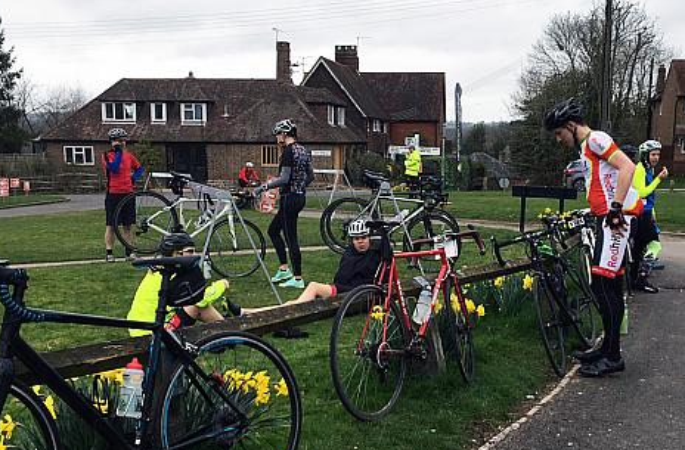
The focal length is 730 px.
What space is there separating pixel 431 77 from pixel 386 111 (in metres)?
4.87

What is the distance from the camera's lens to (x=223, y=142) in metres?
45.2

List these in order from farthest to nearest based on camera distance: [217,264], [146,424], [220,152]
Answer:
[220,152], [217,264], [146,424]

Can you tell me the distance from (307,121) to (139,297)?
40.5m

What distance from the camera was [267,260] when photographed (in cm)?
1149

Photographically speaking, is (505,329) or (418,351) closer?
(418,351)

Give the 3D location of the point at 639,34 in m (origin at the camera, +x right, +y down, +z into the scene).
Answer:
(23.48, -15.04, 56.39)

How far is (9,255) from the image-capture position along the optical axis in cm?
1239

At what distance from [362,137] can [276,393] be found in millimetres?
46435

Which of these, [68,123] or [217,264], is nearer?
[217,264]

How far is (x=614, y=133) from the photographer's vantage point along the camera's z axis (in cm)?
5165

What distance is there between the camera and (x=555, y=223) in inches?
250

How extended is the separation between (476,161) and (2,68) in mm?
34171

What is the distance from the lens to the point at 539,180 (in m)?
46.4

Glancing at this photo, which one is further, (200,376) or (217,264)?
(217,264)

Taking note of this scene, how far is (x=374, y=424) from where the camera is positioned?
180 inches

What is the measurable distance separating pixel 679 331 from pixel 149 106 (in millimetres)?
44325

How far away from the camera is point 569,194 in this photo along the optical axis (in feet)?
32.6

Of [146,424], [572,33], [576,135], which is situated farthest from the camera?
[572,33]

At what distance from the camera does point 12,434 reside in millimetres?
3235

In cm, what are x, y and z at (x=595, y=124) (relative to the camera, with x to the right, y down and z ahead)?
(1727, -685, 4891)

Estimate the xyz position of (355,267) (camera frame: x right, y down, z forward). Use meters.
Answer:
(0.12, 0.38, 6.55)

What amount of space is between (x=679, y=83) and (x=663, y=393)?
188 ft
